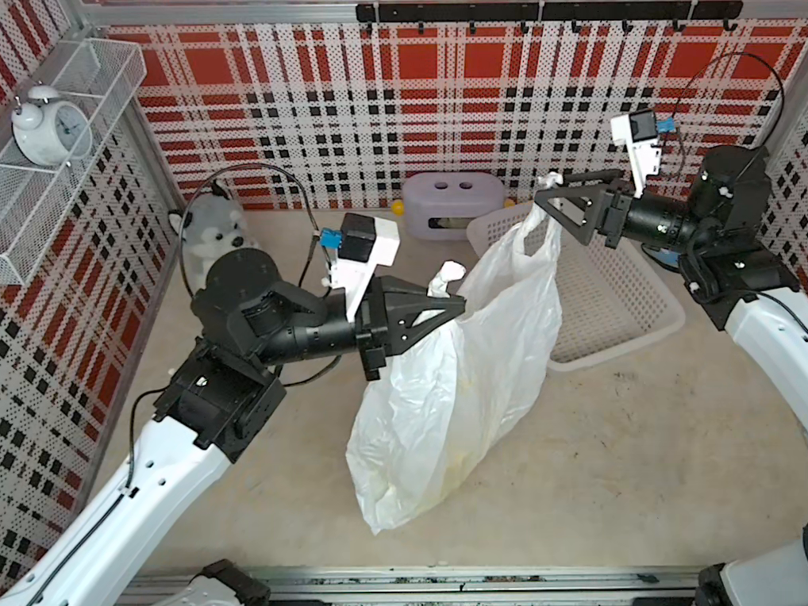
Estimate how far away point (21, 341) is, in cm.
79.9
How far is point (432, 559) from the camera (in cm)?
80.8
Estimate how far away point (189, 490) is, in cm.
46.2
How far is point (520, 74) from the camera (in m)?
1.040
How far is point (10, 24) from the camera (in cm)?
78.4
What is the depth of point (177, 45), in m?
0.974
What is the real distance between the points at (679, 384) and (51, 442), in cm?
98.6
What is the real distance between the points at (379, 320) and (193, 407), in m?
0.170
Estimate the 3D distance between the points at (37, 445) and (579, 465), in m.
0.793
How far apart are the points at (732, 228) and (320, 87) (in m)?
0.748
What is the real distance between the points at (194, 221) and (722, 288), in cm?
77.9
